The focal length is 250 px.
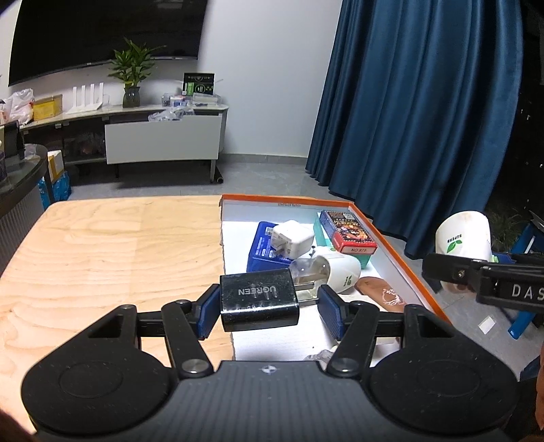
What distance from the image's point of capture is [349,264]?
0.291 meters

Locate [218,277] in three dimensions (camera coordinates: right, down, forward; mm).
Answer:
(-66, 56, 307)

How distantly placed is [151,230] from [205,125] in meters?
0.976

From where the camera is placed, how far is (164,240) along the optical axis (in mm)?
349

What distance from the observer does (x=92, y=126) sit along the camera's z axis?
106.0 cm

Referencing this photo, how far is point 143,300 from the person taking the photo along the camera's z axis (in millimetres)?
254

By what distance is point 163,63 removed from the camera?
1260 mm

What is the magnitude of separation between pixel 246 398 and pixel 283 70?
1872 millimetres

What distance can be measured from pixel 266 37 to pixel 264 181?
3.330 ft

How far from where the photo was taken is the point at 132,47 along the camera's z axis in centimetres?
96.1

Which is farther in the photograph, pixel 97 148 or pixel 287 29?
pixel 287 29

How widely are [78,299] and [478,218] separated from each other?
40.6 cm

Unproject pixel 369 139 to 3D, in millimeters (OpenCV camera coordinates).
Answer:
(593, -559, 1380)

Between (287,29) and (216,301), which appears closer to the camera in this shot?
(216,301)

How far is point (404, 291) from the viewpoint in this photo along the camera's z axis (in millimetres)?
297

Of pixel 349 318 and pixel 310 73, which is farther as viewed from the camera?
pixel 310 73

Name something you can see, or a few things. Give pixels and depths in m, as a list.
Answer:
- white plug (292, 238): 0.291 m
- blue box (263, 250): 0.310 m
- orange-rimmed white box (380, 258): 0.353 m
- black charger (258, 300): 0.139 m
- pale plywood table (102, 244): 0.315 m

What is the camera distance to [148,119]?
3.612 ft
